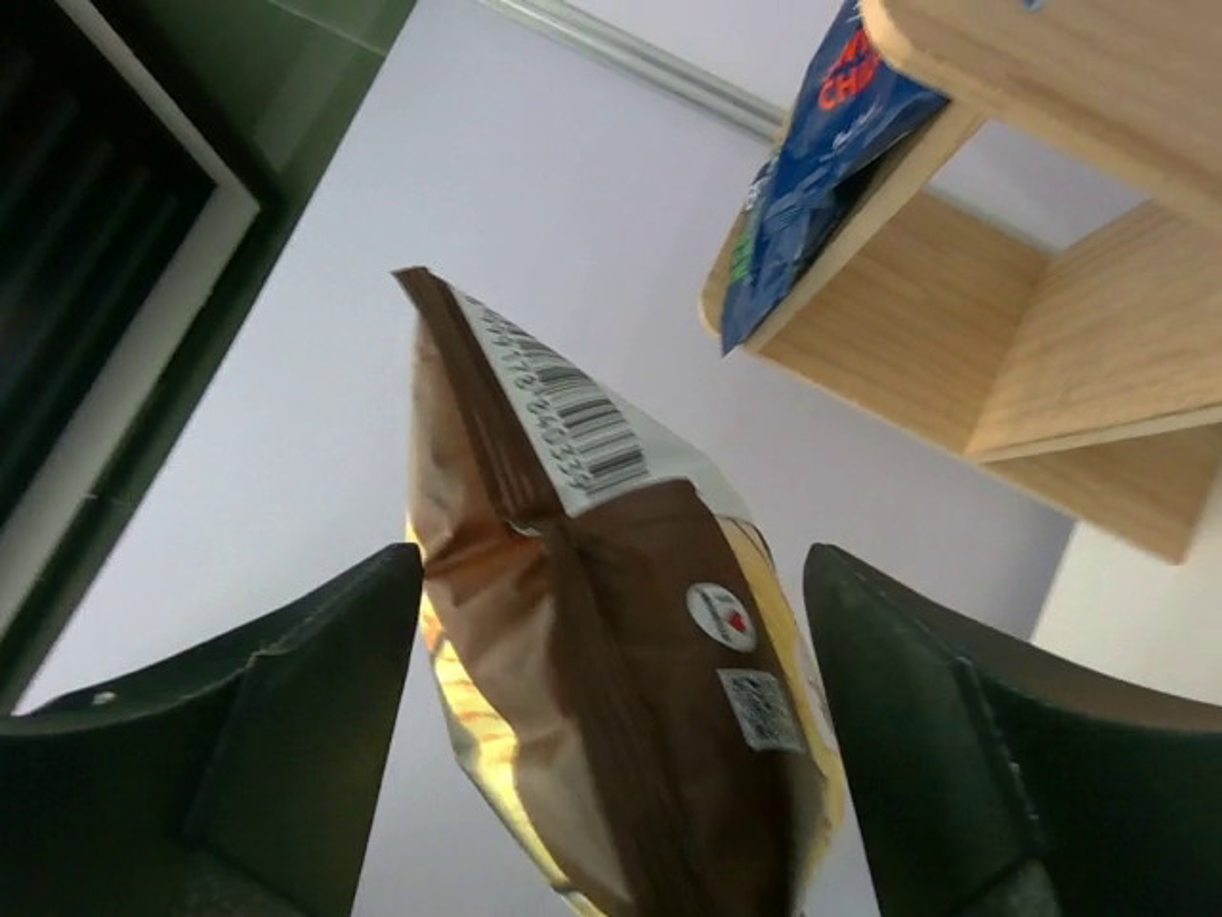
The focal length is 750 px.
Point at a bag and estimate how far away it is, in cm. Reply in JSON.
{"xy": [625, 669], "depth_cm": 12.8}
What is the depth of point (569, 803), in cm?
11.9
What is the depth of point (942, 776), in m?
0.090
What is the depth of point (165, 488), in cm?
80.4
